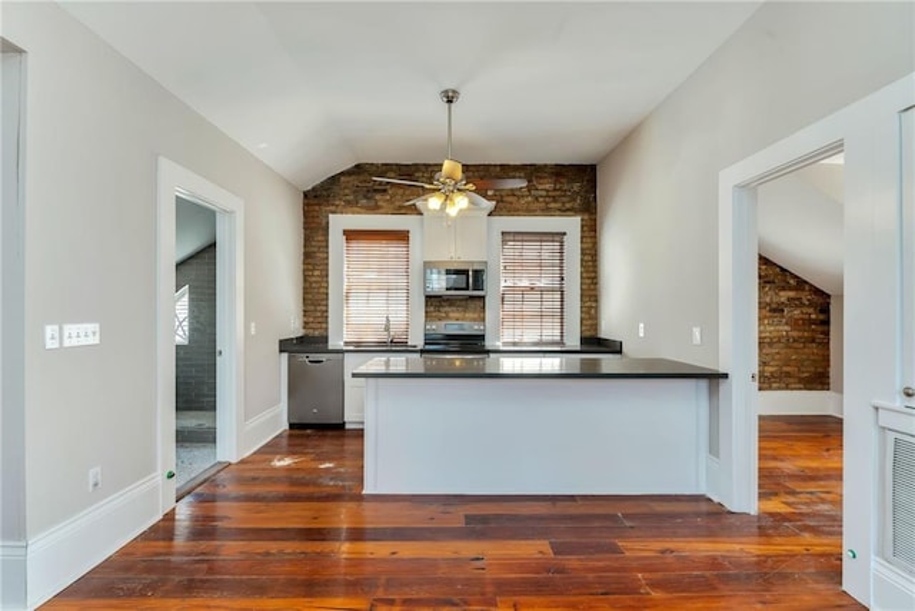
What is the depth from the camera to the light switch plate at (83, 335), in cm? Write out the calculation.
Edges: (61, 335), (100, 334)
Physical span across the line of sight ≈ 18.5 cm
Apparent span = √((100 - 61)² + (335 - 334)²) = 39 px
Focal length ≈ 520 px
Depth = focal length × physical span / apparent span = 520 × 18.5 / 39 = 246.7 cm
